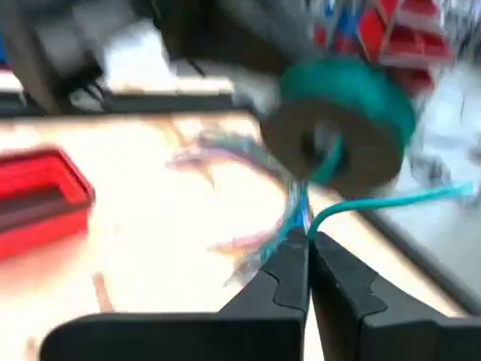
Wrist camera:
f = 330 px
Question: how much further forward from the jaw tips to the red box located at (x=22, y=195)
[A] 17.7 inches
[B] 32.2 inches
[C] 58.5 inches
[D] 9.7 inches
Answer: D

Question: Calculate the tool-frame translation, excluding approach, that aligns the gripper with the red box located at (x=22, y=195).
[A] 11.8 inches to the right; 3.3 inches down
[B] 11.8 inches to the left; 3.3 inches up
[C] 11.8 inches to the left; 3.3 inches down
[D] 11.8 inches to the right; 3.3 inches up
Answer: C

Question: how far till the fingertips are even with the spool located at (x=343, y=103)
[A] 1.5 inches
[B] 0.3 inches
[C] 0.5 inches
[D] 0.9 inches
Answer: A

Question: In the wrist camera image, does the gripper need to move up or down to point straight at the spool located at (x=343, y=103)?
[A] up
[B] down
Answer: A

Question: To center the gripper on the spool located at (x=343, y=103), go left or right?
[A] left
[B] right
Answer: B

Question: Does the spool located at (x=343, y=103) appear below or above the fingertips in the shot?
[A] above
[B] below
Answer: A

